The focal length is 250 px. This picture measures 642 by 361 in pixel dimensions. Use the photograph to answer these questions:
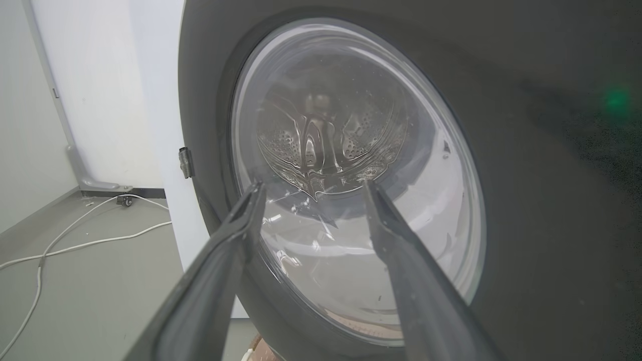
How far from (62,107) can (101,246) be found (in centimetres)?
57.1

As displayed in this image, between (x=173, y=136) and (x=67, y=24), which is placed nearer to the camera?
(x=173, y=136)

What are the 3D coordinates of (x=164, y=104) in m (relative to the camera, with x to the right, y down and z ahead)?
(-0.232, -0.104, 0.363)

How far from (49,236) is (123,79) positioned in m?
0.631

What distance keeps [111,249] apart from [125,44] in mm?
707

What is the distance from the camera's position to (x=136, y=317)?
0.605 m

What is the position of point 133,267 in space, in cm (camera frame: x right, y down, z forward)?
(-58.3, 29.5, 74.9)

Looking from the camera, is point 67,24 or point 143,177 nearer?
point 67,24

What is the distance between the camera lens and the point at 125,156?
1.007 m

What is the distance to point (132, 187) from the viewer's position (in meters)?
1.068

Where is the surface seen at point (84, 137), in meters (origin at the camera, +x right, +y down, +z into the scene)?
(-0.955, -0.149, 0.960)

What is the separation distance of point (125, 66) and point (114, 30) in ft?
0.385

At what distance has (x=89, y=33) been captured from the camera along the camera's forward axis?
79.6 centimetres

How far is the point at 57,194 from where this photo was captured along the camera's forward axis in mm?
925

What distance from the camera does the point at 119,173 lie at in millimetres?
1041

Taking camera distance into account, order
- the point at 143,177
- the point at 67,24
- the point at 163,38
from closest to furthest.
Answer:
the point at 163,38 < the point at 67,24 < the point at 143,177

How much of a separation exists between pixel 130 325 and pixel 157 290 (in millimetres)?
107

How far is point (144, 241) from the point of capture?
85.5 cm

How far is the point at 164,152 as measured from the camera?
0.396 m

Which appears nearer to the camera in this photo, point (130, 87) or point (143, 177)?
point (130, 87)

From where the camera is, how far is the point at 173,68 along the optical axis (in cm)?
34.2

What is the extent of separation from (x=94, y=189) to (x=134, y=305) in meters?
0.690

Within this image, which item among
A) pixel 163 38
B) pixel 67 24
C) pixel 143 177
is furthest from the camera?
pixel 143 177
